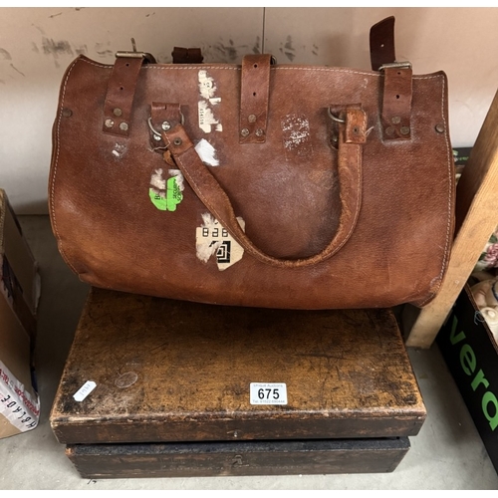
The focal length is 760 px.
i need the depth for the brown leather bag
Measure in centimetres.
The distance from the camera to the brown leather bag is 86.3 cm.
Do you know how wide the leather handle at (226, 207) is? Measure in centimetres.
The true width of the leather handle at (226, 207) is 19.0 cm.
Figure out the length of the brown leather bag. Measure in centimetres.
In the real world, the longest dimension of the brown leather bag is about 45.5 cm.
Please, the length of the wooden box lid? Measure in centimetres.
A ruler laid along the wooden box lid would read about 41.6 cm.
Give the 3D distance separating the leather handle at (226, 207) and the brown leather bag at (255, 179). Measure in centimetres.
The actual distance between the leather handle at (226, 207) and the brown leather bag at (255, 179) is close to 4.8 cm.
